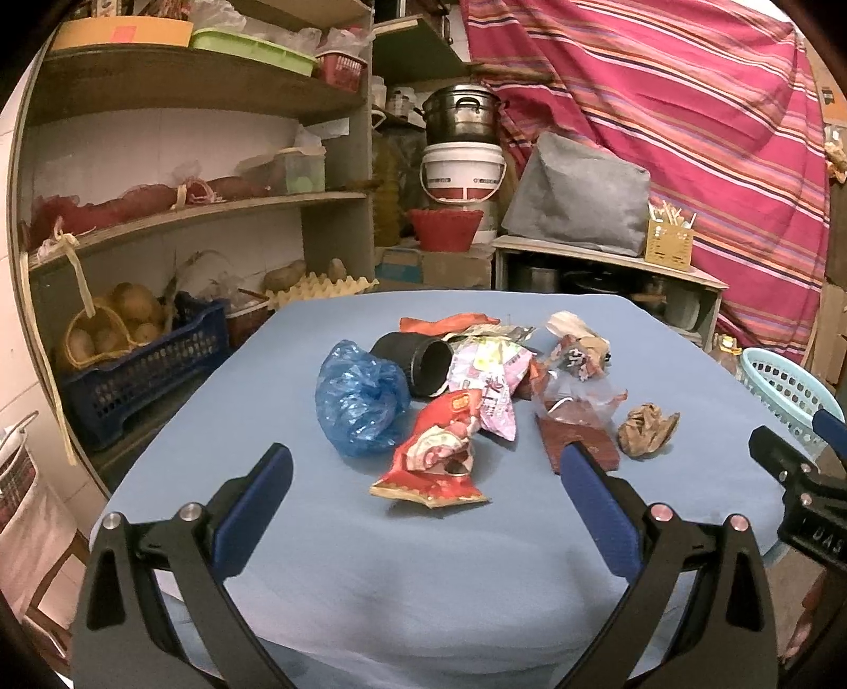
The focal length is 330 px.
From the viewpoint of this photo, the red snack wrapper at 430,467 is 8 inches away.
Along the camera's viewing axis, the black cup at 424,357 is 12 inches out.
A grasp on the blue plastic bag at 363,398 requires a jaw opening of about 3 inches.
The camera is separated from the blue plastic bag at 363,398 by 9 inches.
